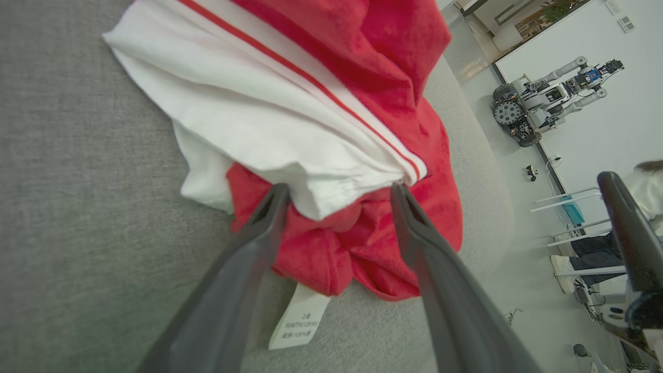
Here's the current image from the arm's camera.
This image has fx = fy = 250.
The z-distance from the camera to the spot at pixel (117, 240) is 8.8 cm.
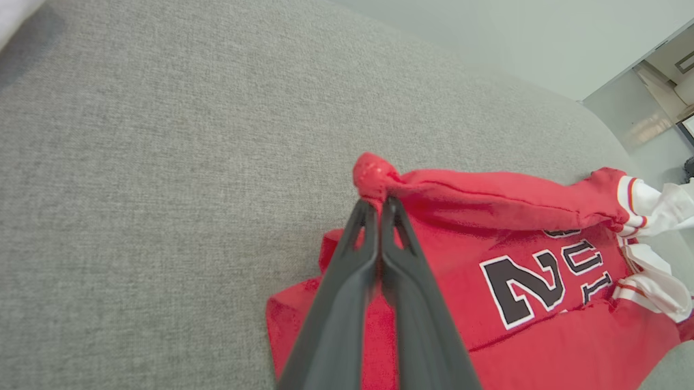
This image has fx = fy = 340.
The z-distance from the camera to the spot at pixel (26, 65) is 15.2 cm.
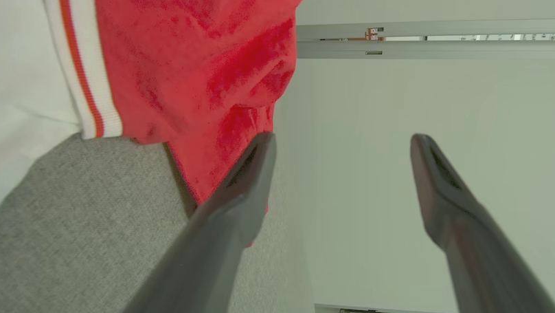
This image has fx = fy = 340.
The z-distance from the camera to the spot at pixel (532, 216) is 73.2 cm.
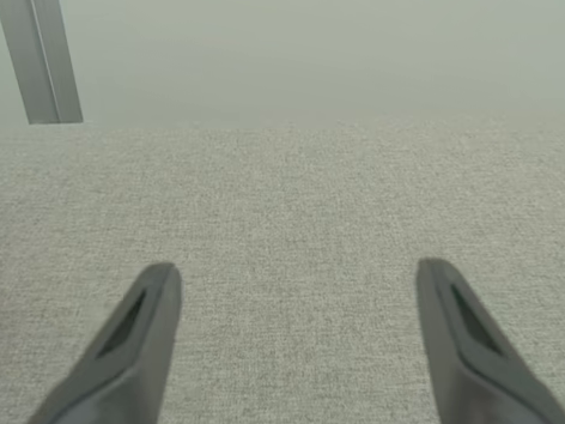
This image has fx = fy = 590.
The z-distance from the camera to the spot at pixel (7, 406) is 21.7 cm.
